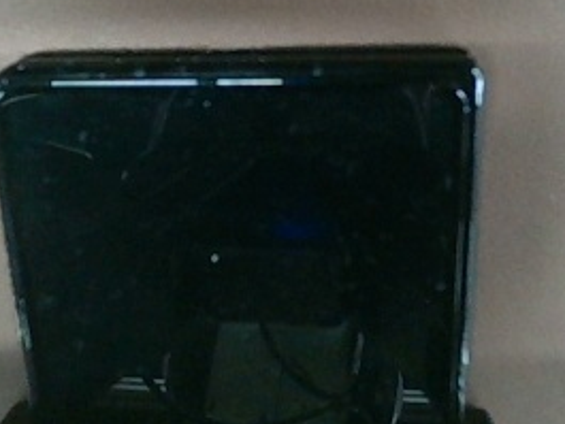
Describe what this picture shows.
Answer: A glossy, dark, box-like object with rounded corners and reflections on its surface stands in front of a plain pinkish-beige background.
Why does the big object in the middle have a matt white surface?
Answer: It's glossy and black.
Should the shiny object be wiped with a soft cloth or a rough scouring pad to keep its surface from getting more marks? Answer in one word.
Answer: Cloth
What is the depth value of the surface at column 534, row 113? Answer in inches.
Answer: 5.0 inches, roughly.
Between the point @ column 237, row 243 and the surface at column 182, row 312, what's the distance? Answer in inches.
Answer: About 0.6 inches.
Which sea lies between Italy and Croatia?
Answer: The Adriatic Sea lies between Italy and Croatia.
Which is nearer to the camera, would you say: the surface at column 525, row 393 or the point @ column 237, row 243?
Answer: The point @ column 237, row 243 is closest.
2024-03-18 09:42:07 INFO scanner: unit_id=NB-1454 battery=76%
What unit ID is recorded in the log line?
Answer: NB-1454
